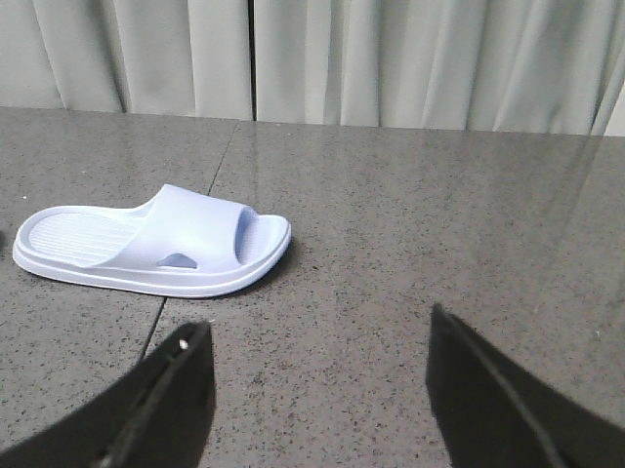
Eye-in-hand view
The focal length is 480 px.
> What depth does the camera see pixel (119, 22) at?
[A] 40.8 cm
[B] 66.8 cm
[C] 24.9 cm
B
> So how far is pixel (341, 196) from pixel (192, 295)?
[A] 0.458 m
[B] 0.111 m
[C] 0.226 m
C
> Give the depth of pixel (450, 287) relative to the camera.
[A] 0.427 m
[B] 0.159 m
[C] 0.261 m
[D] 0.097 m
A
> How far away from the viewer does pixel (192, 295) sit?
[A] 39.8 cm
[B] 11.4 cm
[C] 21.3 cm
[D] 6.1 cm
A
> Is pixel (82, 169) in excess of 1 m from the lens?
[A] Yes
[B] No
B
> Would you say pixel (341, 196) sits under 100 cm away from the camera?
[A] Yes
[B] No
A
